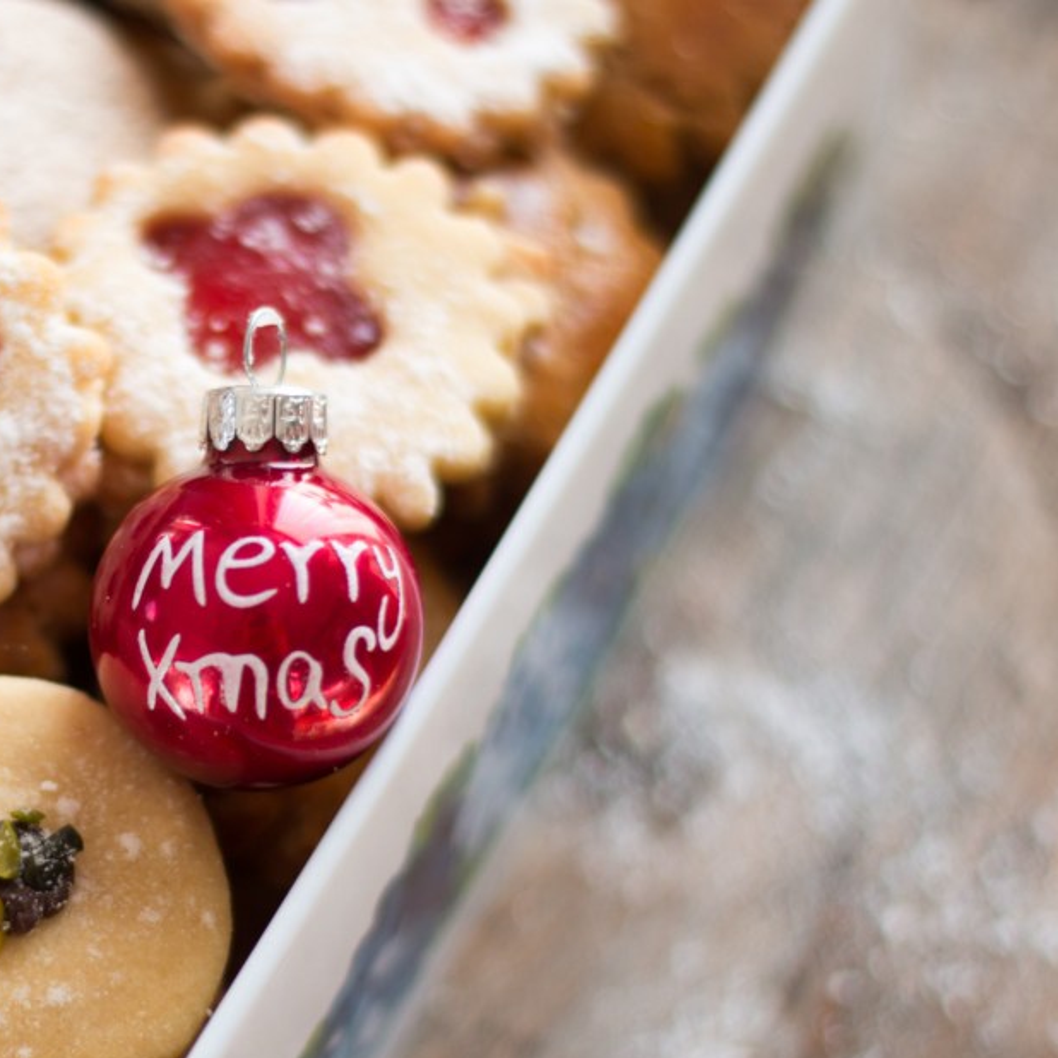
<question>Width of the silver ornament cap please.</question>
<answer>About 1.1 centimetres.</answer>
<question>How wide should I open the fingers to get around the red christmas bauble?</question>
<answer>About 3.0 centimetres.</answer>
<question>If I'm looking through this camera, how far away is the silver ornament cap?</question>
<answer>About 28.7 centimetres.</answer>
<question>What's the straight distance from the red christmas bauble at [255, 617] over to the silver ornament cap at [264, 403]?</question>
<answer>About 2.1 centimetres.</answer>
<question>Tell me how far into the scene the red christmas bauble sits, measured from the camera.</question>
<answer>About 28.2 centimetres.</answer>
